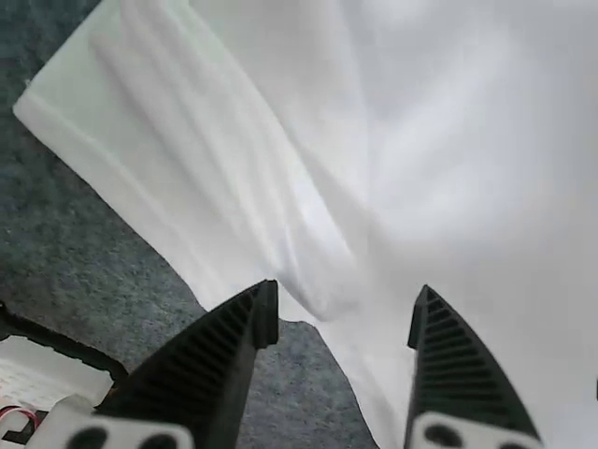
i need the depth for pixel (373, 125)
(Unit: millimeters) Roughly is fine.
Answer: 131 millimeters
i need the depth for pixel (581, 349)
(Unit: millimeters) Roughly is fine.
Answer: 168 millimeters
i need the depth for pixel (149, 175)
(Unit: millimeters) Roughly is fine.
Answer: 155 millimeters
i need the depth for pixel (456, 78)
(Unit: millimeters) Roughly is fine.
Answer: 120 millimeters
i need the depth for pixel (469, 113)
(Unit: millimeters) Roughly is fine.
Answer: 124 millimeters
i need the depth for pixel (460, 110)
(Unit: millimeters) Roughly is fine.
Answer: 124 millimeters
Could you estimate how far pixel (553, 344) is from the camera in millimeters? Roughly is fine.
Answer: 169 millimeters
